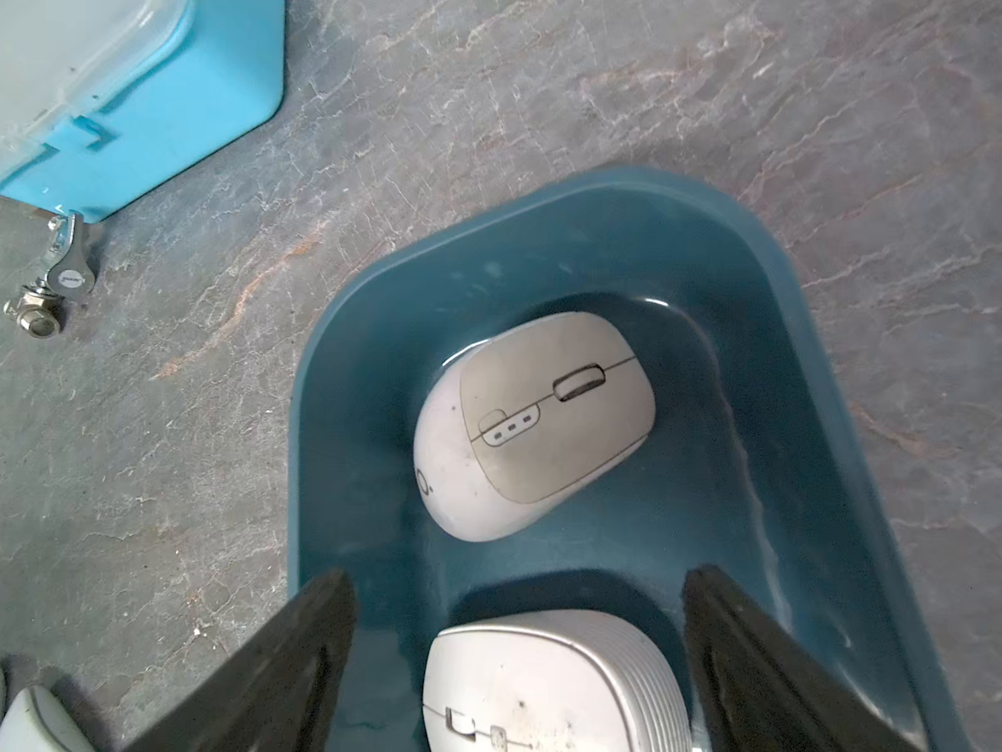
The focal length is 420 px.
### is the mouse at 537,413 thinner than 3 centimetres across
No.

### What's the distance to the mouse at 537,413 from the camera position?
~0.146 metres.

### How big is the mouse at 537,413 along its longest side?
~0.098 metres.

